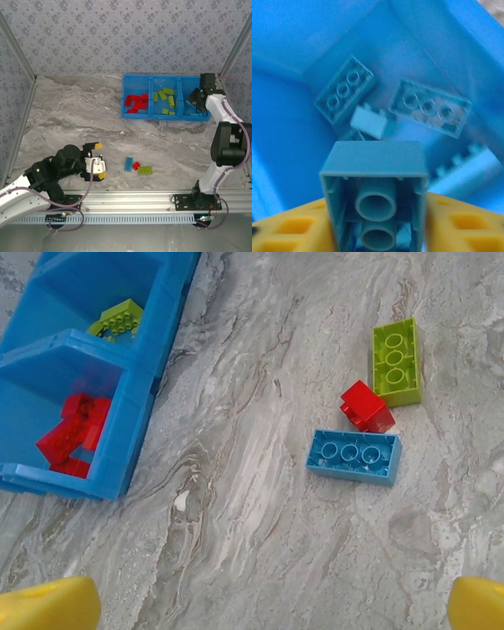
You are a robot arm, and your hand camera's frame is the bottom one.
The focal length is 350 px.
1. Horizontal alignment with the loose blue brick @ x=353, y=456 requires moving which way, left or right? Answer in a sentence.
Compared with the jaws, the loose blue brick @ x=353, y=456 is off to the right.
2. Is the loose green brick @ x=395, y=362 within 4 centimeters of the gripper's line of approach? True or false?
false
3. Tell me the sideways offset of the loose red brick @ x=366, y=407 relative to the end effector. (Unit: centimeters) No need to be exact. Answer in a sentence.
Centering the tool tip on the loose red brick @ x=366, y=407 calls for a sideways translation of 7 centimeters to the right.
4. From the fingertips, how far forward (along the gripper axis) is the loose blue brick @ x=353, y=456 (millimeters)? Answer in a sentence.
Depth-wise, along the approach, the loose blue brick @ x=353, y=456 lies in front of the fingers by 174 millimeters.
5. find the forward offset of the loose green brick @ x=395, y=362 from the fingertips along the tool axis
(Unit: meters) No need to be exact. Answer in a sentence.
Along the gripper's pointing direction, the loose green brick @ x=395, y=362 lies ahead of the fingertips by 0.21 meters.
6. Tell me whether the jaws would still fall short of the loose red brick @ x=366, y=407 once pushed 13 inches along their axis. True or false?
false
